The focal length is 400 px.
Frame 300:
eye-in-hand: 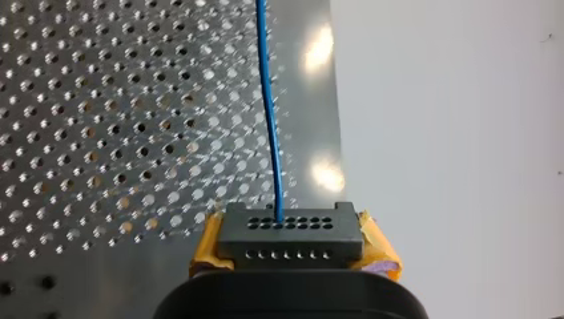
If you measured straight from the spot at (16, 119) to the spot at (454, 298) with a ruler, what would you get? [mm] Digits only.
441
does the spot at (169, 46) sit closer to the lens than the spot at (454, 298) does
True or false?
True
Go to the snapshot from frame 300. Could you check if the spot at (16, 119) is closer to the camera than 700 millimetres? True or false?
True
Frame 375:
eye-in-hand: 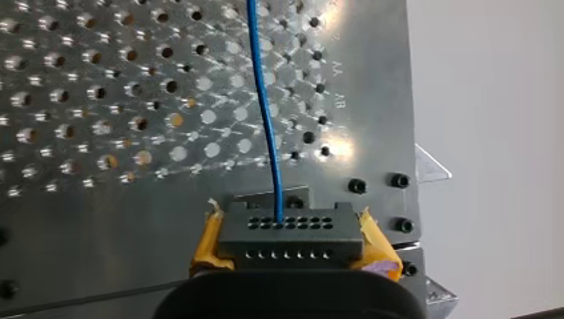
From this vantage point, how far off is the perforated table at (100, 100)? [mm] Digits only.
230
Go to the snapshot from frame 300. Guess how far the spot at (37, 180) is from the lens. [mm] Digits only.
318
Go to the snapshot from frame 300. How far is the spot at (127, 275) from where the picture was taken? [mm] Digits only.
332
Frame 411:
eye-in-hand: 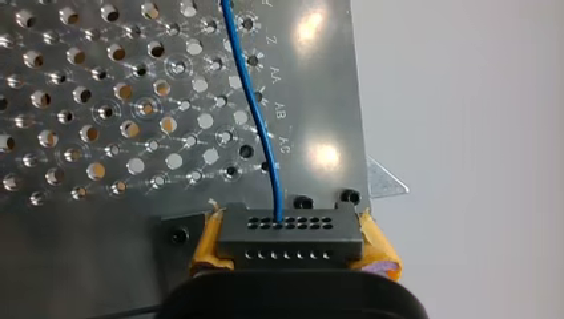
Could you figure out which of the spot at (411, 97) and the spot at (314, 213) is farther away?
spot at (411, 97)
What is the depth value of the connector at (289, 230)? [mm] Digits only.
115
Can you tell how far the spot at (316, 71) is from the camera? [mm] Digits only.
233
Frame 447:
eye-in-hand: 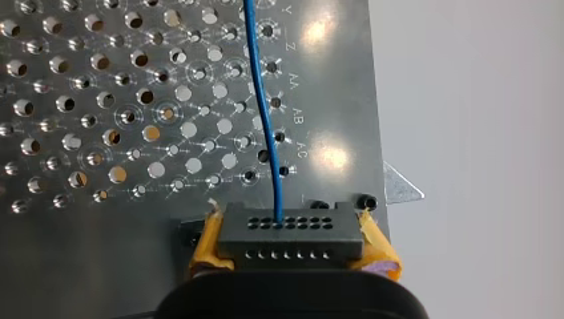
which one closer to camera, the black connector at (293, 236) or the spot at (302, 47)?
black connector at (293, 236)
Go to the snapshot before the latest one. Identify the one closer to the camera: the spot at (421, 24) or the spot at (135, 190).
spot at (135, 190)
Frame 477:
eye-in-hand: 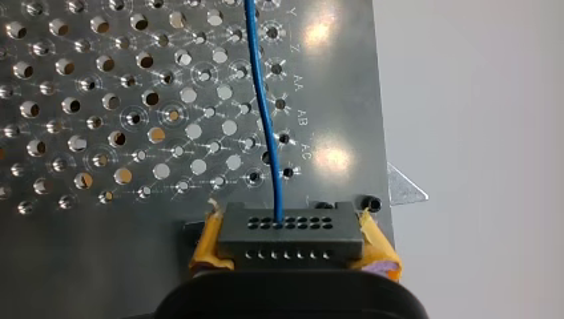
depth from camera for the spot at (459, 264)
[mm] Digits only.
289
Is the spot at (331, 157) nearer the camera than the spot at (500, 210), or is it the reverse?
spot at (331, 157)
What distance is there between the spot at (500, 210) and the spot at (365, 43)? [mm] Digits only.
162
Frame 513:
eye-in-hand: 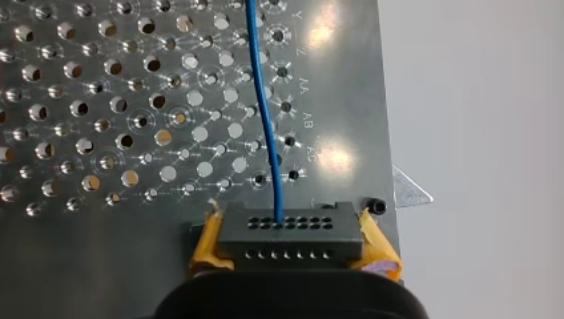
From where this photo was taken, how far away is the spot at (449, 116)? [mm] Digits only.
280
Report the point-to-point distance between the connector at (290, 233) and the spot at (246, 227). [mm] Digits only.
13
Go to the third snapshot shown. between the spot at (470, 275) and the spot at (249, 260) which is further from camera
spot at (470, 275)
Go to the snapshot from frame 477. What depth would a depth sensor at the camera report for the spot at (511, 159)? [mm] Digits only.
293
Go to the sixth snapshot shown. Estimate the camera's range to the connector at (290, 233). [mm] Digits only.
114
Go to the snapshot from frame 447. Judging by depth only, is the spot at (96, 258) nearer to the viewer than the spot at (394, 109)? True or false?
True
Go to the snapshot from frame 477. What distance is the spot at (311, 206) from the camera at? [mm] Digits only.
238
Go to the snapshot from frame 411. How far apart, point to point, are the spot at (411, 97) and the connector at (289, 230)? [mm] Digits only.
195
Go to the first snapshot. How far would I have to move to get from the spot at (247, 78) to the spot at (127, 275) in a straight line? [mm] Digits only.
193
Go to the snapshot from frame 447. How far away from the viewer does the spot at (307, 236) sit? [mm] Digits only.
113
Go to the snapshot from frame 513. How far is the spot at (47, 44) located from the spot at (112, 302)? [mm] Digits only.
141
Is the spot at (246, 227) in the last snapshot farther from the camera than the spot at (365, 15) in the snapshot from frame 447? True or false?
False
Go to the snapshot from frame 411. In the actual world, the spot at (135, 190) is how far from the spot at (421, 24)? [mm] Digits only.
215
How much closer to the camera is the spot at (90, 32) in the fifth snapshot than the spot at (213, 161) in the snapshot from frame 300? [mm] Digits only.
132
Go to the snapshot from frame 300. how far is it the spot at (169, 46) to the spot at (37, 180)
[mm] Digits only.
150
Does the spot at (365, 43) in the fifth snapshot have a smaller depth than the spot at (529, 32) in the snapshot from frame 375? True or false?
True
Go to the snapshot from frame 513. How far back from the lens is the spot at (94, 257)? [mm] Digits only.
218
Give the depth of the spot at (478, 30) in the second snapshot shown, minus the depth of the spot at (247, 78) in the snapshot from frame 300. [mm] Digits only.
-47
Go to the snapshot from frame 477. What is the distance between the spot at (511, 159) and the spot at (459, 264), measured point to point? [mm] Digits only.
86
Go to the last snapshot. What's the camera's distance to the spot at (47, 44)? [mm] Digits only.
208
